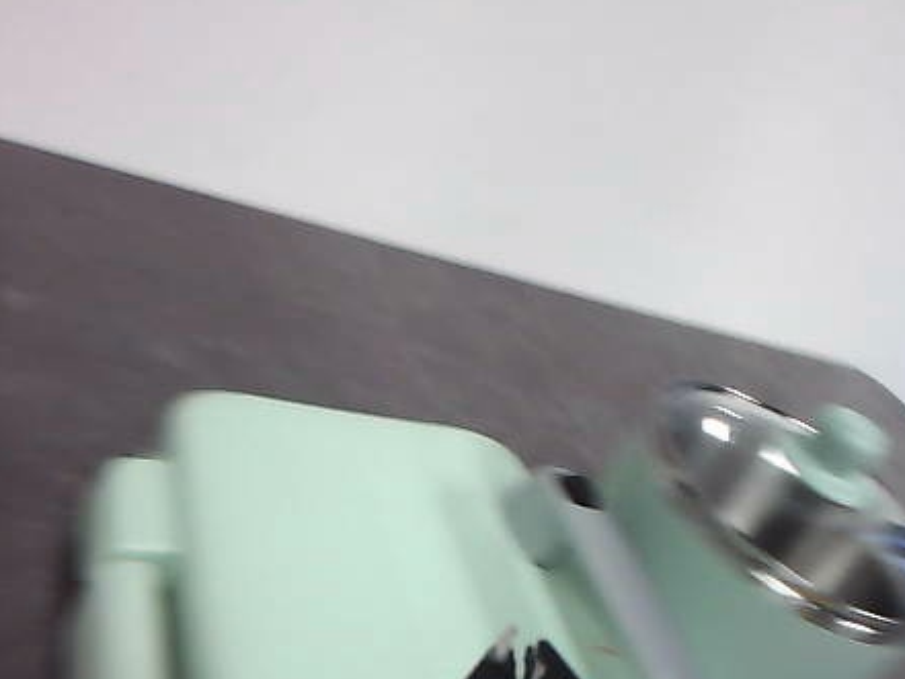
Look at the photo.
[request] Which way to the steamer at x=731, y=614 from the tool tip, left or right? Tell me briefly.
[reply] The steamer at x=731, y=614 is positioned to the gripper's right.
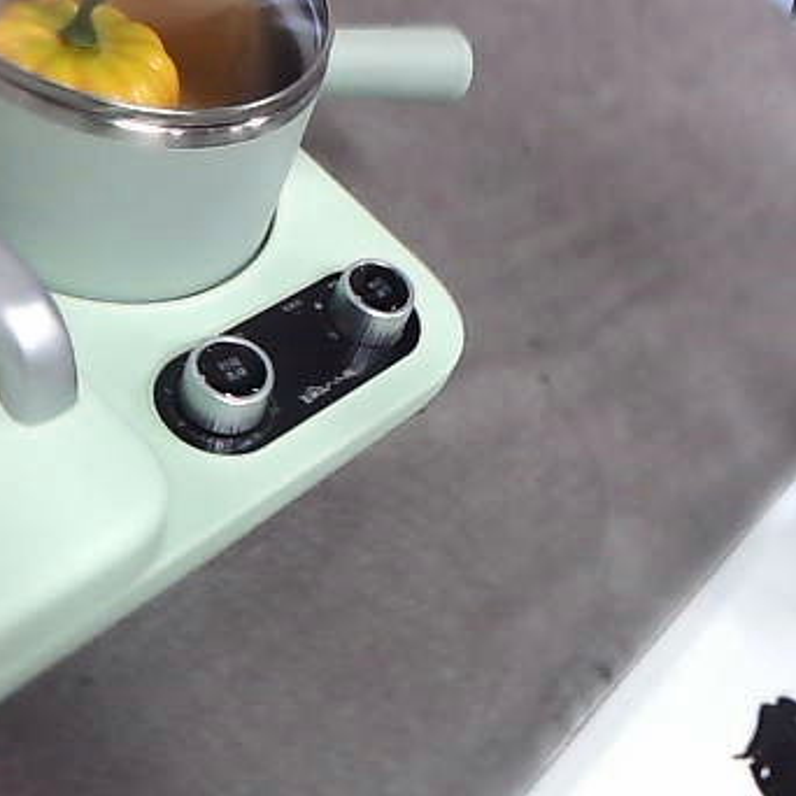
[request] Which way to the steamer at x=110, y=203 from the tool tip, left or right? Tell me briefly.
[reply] The steamer at x=110, y=203 is positioned to the gripper's left.
